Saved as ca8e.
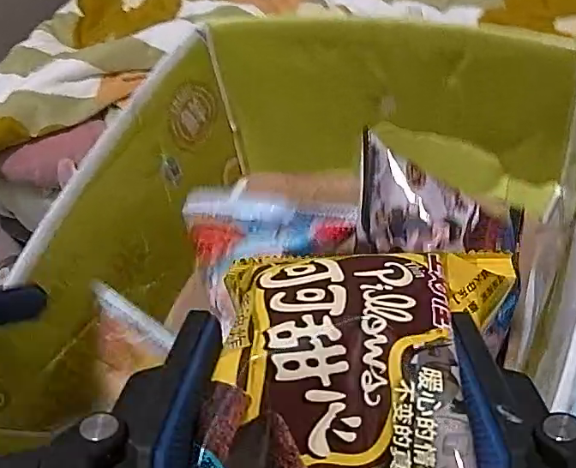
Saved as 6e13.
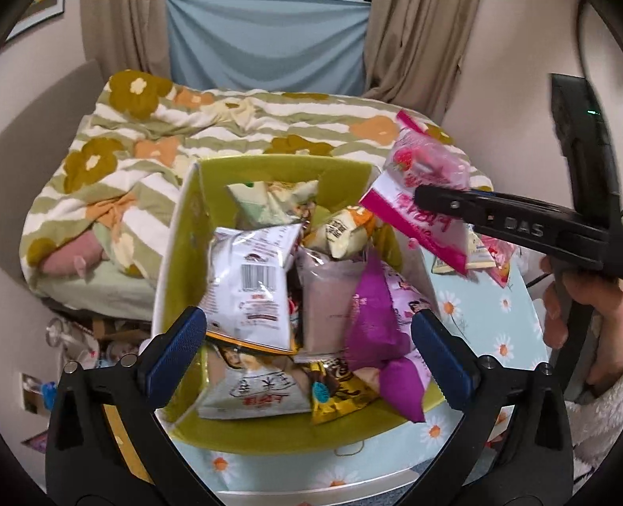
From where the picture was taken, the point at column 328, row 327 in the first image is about 4.4 inches away.
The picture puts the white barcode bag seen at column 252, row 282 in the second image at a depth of 7.5 inches.
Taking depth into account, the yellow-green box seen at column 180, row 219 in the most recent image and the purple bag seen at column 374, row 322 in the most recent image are 8.4 inches apart.
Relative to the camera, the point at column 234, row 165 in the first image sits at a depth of 15.5 inches.
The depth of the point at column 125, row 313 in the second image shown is 23.6 inches.
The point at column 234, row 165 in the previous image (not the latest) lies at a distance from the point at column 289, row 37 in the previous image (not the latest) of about 4.5 inches.
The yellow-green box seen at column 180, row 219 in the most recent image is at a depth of 9.0 inches.
